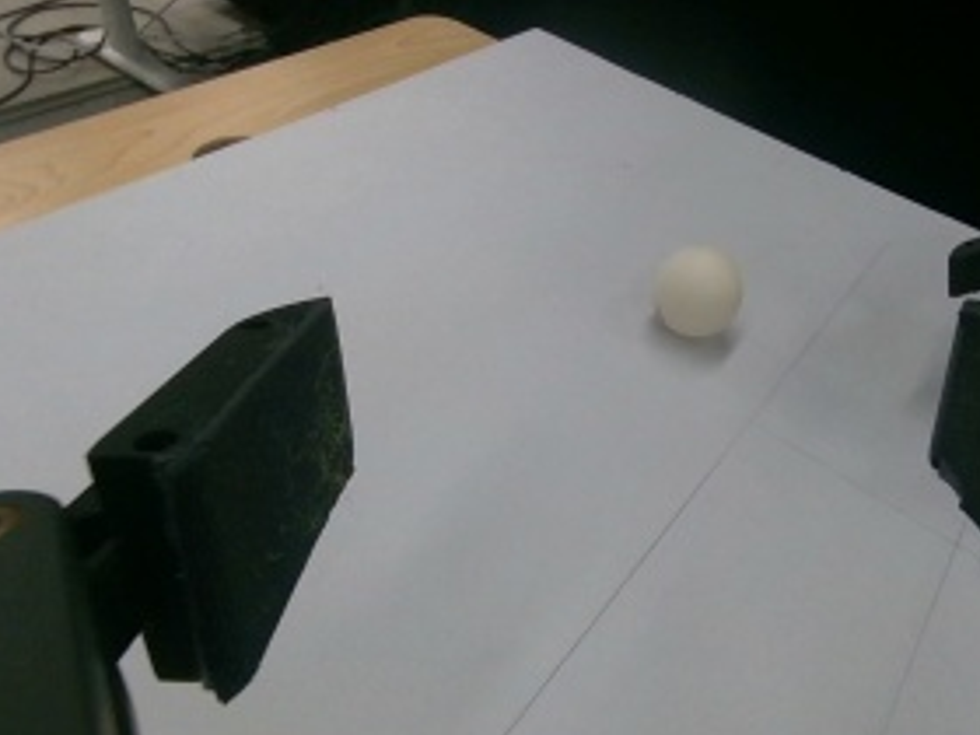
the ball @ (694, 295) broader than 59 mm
no
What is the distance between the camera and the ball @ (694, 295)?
I'd say 0.321 m.
